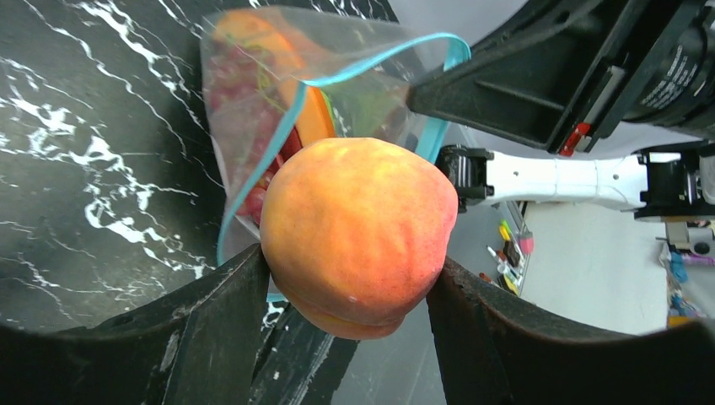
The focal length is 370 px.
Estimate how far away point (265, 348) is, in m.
0.396
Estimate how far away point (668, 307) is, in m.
1.994
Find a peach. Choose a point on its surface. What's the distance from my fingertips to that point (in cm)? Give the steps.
Where the fingertips would meet: at (346, 252), depth ≈ 14.9 cm
Peach: at (358, 217), depth ≈ 10.5 cm
Forward = object depth - fingertip depth = 10.5 - 14.9 = -4.4 cm
Right of the fingertips ≈ 0.4 cm
Down from the fingertips ≈ -1.6 cm
Distance = sqrt(forward^2 + right^2 + down^2) = sqrt((-4.4)^2 + 0.4^2 + (-1.6)^2) = 4.7 cm
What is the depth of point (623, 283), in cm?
217.8
